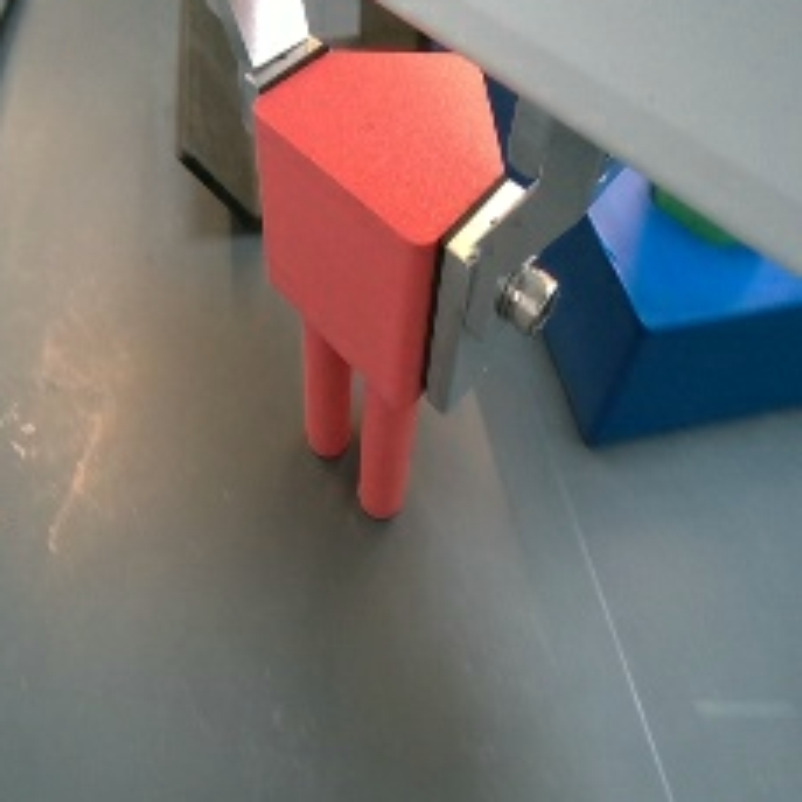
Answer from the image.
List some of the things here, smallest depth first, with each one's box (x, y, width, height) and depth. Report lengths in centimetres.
1. blue plastic block: [539, 172, 263, 273]; 16.3 cm
2. green plastic object: [651, 186, 84, 59]; 18.2 cm

